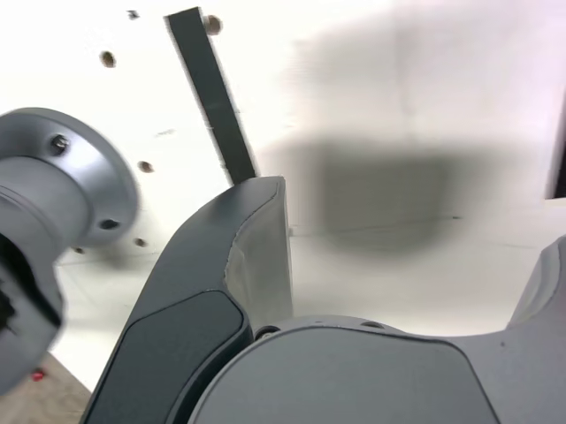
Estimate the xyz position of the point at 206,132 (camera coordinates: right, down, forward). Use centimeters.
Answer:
(-4.4, -4.8, 20.6)

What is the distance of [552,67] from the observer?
166 millimetres

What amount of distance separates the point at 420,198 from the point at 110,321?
11.96 inches

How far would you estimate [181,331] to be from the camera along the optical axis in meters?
0.068

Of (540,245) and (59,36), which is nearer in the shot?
(59,36)

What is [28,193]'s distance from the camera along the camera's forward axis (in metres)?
0.191

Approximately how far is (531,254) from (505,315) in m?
0.064

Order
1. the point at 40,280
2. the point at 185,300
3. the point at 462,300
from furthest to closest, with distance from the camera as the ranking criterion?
the point at 462,300
the point at 40,280
the point at 185,300

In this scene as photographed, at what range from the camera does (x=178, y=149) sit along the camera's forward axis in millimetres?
216

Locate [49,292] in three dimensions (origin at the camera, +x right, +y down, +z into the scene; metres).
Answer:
(-0.134, 0.047, 0.199)

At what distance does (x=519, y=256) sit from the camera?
0.765 feet

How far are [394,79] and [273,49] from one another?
0.064 metres

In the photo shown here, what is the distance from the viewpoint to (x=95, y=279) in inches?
11.81

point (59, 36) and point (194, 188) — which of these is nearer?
point (59, 36)

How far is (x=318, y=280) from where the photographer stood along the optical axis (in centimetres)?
26.9

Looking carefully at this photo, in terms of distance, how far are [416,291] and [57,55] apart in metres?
0.282

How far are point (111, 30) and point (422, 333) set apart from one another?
0.319 metres

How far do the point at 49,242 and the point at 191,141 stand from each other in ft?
0.325

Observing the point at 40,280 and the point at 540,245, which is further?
the point at 540,245

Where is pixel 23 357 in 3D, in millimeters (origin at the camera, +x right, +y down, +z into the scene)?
(-139, 79, 185)

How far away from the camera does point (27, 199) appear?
0.188m

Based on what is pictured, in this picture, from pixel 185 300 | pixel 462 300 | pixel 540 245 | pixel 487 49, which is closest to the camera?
pixel 185 300

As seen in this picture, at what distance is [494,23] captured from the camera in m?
0.158
